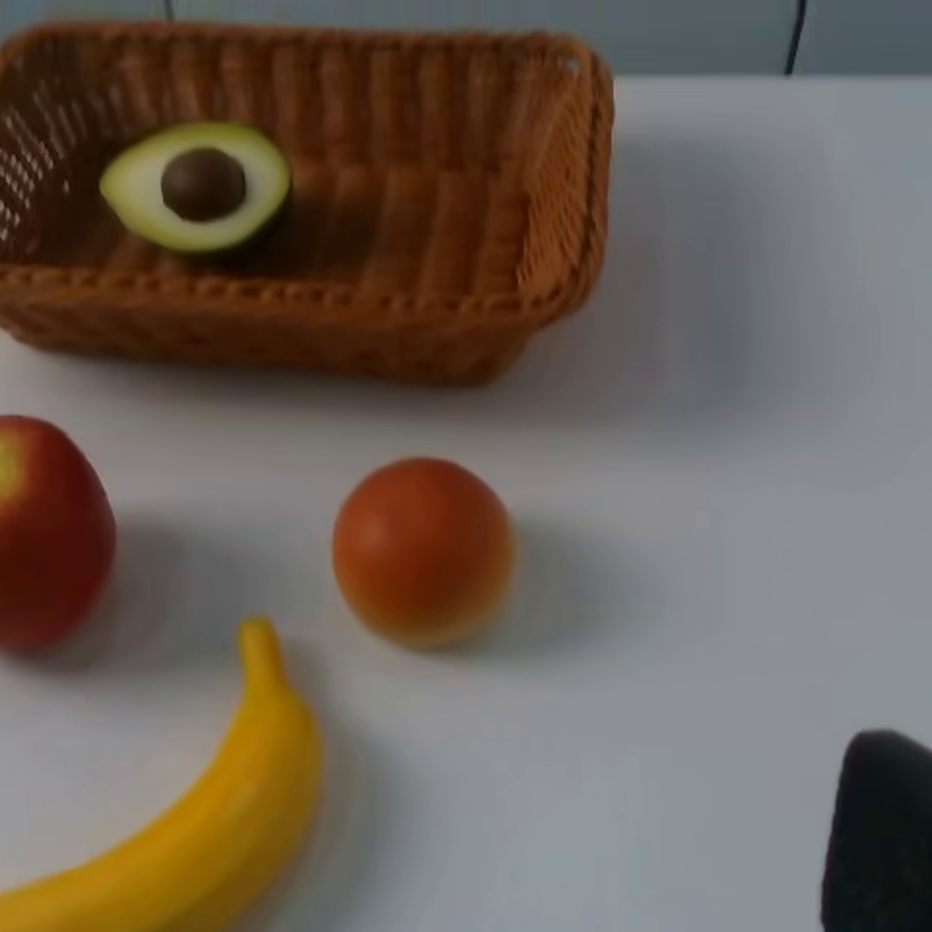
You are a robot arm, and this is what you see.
Operator: How far apart are the basket at [488, 232] and the avocado at [199, 189] in real space, point to point? In inches, please. Return JSON.
Robot: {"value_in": 5.5}
Operator: How wide does the hand have to open to take the avocado? In inches, please. Return JSON.
Robot: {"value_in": 3.5}
Operator: Give me the range from the camera to the basket. In inches, please. Return JSON.
Robot: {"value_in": 22.3}
